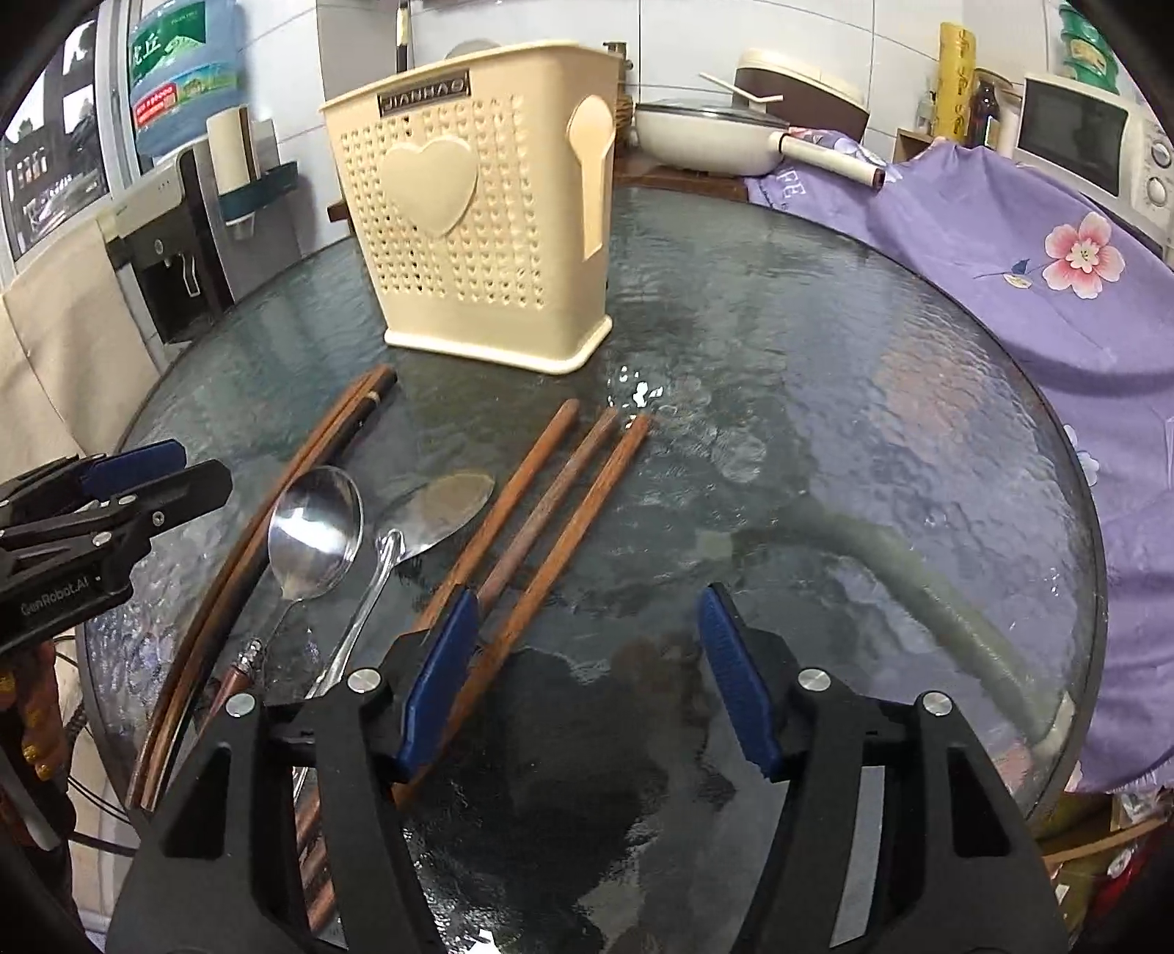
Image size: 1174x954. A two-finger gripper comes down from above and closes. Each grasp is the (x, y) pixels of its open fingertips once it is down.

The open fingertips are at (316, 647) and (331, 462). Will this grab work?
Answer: Yes

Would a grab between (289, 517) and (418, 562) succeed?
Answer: No

